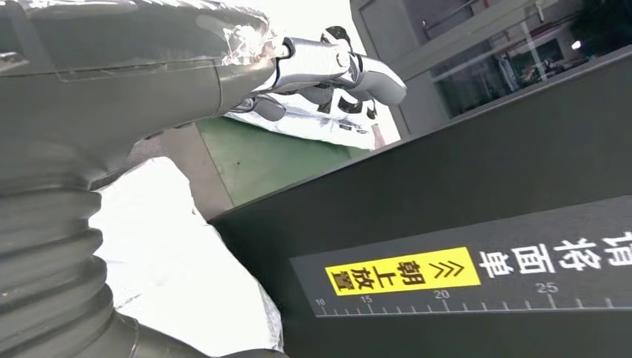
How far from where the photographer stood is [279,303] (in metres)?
0.250

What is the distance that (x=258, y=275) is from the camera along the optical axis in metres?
0.254
